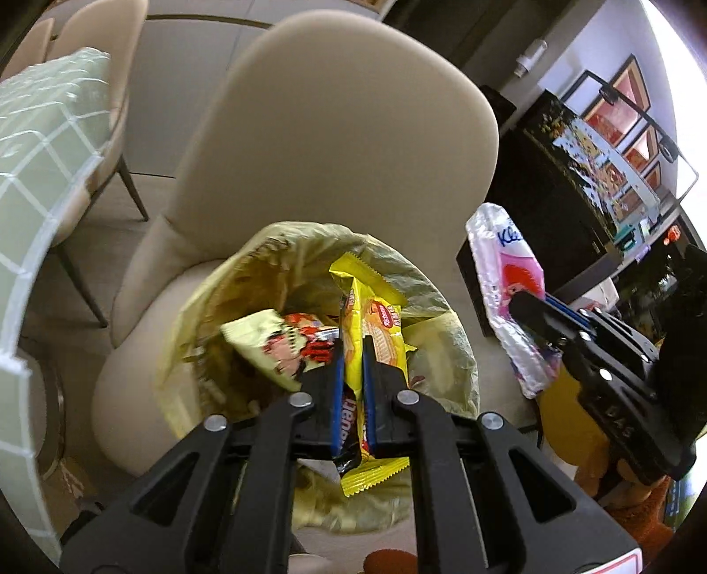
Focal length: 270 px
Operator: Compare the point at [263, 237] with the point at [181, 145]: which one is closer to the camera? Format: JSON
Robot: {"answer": "point at [263, 237]"}
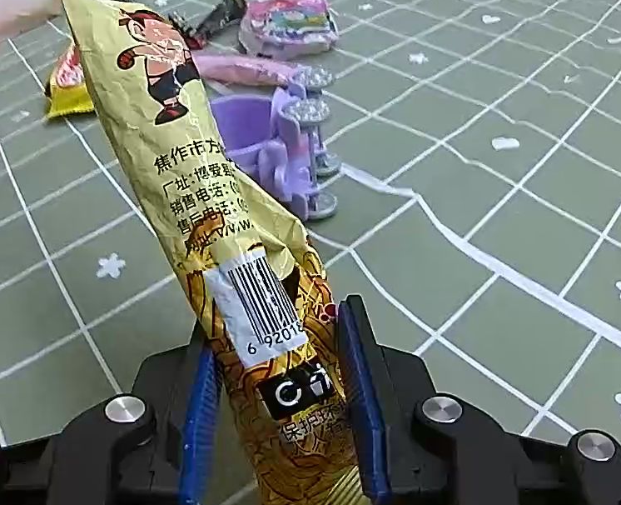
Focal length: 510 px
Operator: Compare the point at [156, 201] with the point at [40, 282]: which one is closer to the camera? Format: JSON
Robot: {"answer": "point at [156, 201]"}
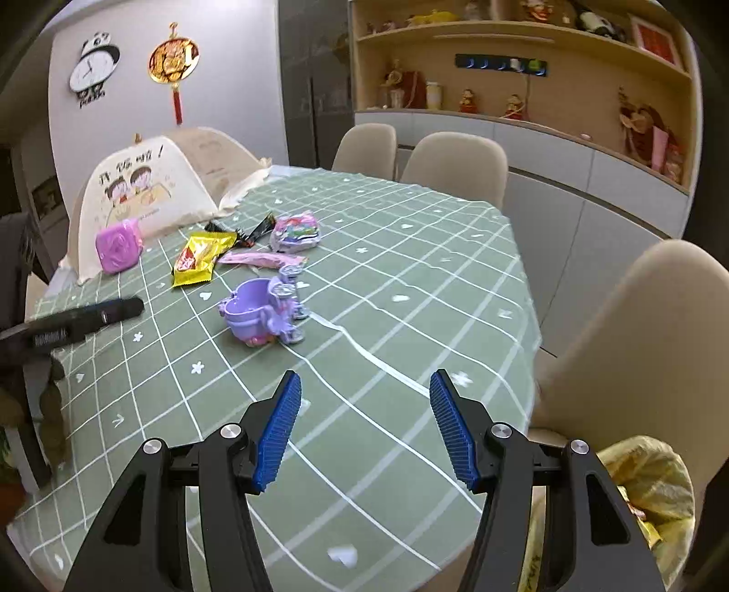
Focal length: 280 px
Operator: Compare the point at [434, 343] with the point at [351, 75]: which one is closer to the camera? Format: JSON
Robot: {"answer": "point at [434, 343]"}
